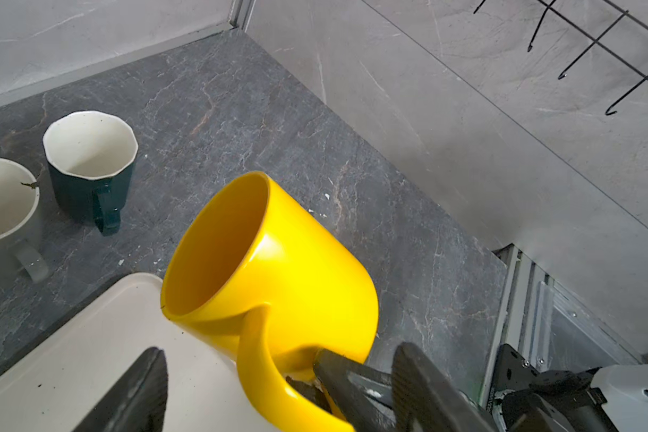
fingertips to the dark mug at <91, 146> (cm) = 36.6
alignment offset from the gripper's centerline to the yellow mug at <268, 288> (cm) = 0.4 to the left, 2.1 down
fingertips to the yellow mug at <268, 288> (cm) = 5.4
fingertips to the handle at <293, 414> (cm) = 4.0
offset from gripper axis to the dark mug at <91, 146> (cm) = 20.3 to the left, 7.0 down
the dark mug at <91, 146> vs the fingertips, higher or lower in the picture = higher
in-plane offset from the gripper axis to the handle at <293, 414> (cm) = 0.5 to the right, 3.8 down
